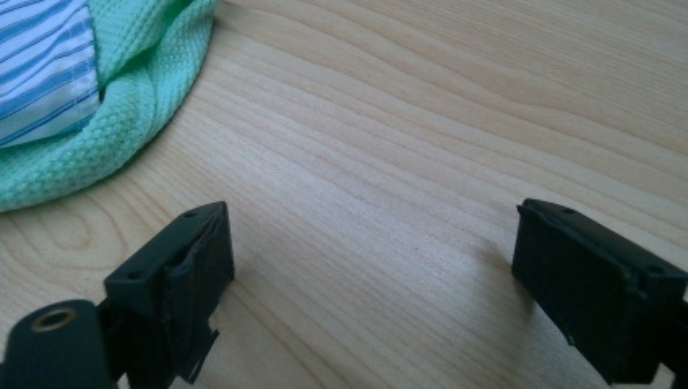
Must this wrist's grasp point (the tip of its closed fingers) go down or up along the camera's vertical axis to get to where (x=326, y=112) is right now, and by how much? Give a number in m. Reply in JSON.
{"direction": "up", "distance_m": 0.037}

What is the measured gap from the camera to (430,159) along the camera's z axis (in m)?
0.120

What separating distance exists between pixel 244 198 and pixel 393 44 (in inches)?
3.57

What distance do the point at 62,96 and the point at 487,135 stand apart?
0.145 metres

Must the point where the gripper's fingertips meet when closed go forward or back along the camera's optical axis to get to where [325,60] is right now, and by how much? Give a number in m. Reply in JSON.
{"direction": "forward", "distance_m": 0.032}

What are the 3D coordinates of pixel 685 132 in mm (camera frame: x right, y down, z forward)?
(122, -22, 126)

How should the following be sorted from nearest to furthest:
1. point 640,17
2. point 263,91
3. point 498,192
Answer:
point 498,192
point 263,91
point 640,17

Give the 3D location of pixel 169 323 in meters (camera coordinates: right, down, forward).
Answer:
(-0.030, 0.022, 0.060)

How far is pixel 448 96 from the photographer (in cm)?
13.4

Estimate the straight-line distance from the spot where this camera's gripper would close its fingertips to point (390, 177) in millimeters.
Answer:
15

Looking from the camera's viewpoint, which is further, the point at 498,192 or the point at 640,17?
the point at 640,17

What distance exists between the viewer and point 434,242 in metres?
0.106

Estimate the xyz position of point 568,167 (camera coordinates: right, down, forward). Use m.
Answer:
(0.076, -0.009, 0.119)

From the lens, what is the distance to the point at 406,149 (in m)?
0.122

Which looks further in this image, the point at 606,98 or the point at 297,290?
the point at 606,98

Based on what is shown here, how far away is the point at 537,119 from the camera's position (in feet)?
0.423

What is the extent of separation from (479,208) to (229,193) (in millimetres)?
80

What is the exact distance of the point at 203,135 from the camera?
0.125m

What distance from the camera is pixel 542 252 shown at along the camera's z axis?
76 mm

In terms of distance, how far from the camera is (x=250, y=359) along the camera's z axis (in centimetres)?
9.1

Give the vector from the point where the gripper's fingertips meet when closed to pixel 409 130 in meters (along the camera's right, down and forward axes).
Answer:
(0.015, -0.029, 0.014)

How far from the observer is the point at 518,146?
12.3cm

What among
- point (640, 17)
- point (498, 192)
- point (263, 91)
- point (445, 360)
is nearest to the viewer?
point (445, 360)

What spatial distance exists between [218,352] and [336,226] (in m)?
0.047

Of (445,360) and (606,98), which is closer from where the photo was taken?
(445,360)

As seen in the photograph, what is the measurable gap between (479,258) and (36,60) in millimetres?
158
